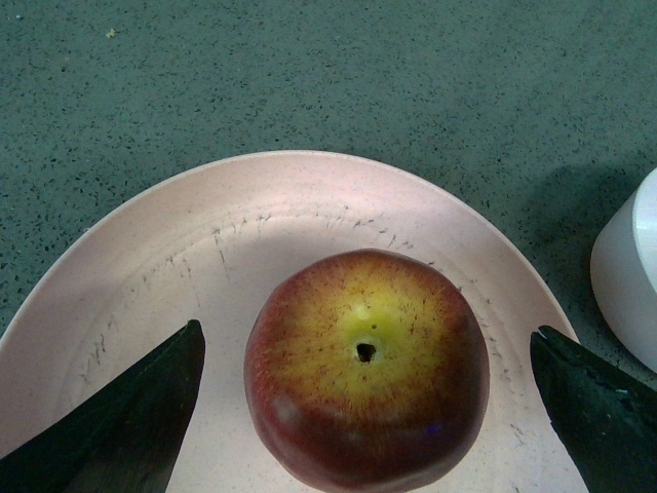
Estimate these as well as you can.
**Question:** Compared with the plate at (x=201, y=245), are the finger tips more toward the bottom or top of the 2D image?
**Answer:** bottom

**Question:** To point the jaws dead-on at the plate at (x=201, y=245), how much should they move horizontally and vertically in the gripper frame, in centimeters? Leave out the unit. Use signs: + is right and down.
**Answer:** (-6.7, 2.2)

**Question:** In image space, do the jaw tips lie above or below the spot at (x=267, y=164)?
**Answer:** below

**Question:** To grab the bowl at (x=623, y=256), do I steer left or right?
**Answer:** right

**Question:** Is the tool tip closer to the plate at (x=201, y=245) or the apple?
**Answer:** apple

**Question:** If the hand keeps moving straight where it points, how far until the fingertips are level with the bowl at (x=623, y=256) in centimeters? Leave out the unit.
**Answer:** 7.4

